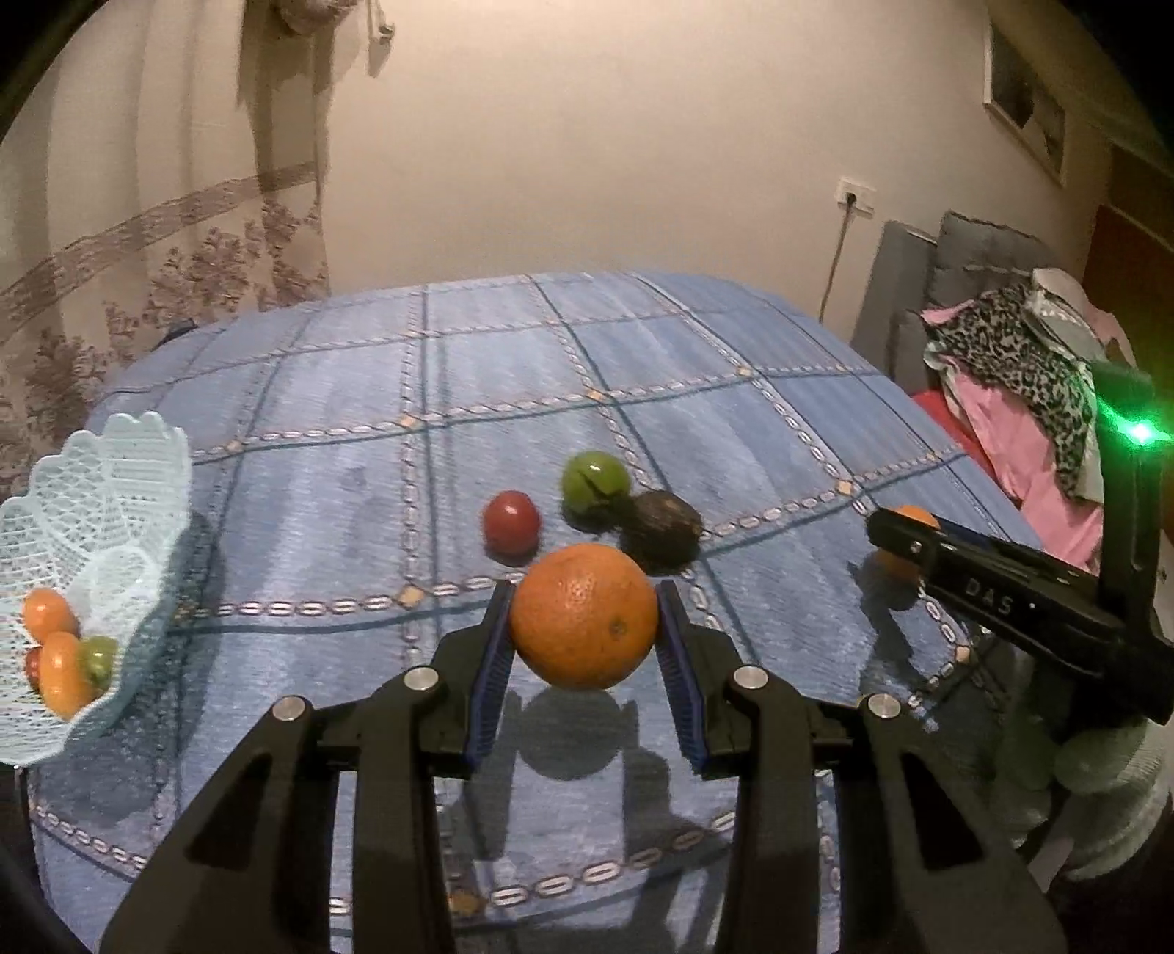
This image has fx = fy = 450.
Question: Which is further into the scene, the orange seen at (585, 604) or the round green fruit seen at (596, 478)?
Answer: round green fruit

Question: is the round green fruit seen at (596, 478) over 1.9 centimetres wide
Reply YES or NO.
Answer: YES

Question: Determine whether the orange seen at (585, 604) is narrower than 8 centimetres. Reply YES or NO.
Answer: YES

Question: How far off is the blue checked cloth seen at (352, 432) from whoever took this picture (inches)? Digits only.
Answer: 10.2

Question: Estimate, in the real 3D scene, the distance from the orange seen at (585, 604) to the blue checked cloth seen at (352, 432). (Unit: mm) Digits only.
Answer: 226

